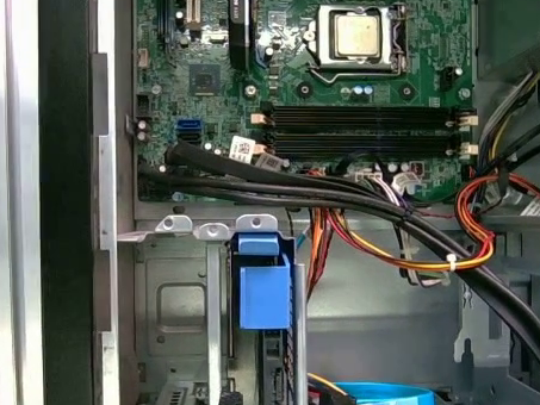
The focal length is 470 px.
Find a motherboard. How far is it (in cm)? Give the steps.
Pixel: (296, 53)
Opposite edges: (137, 67), (471, 67)
Size in the image = 471 - 137 = 334 px
Real size ≈ 24.3 cm
Distance from the camera = focal length · real size / size in the image = 470 · 24.3 / 334 = 34.2 cm
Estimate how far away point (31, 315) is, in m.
0.345
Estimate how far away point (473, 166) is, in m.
0.342
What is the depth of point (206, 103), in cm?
33.5
